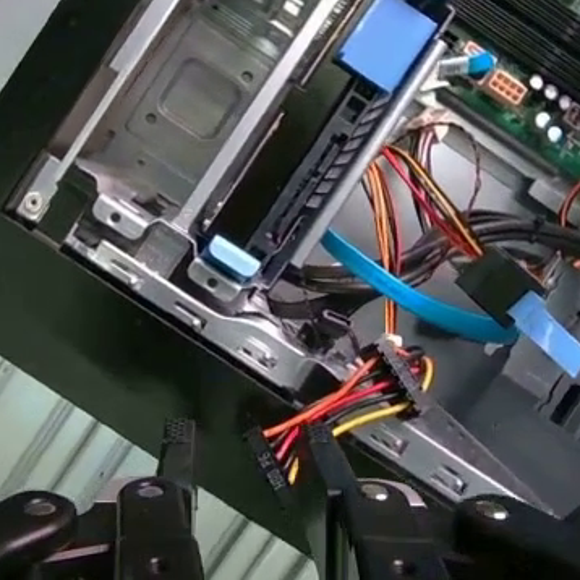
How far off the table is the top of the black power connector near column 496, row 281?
8.1 inches.
